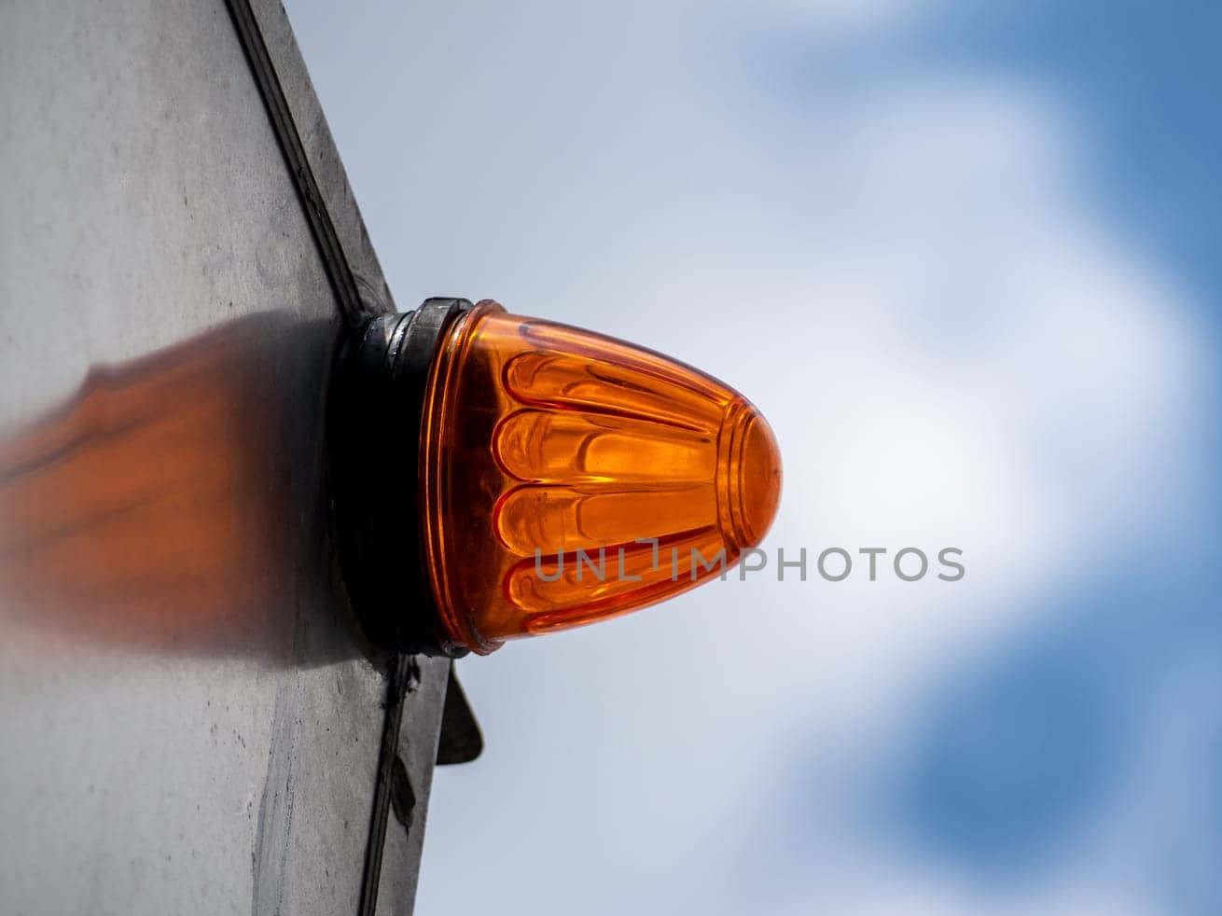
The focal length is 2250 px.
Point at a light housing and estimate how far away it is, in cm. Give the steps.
Pixel: (534, 478)
Endpoints: (336, 478), (780, 478)
Apparent size = 780 - 336 = 444 px
Actual size ≈ 10.2 cm
Depth = focal length · actual size / apparent size = 2250 · 10.2 / 444 = 51.7 cm
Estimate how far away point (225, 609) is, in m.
0.46
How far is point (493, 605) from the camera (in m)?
0.52
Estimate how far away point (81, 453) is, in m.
0.40
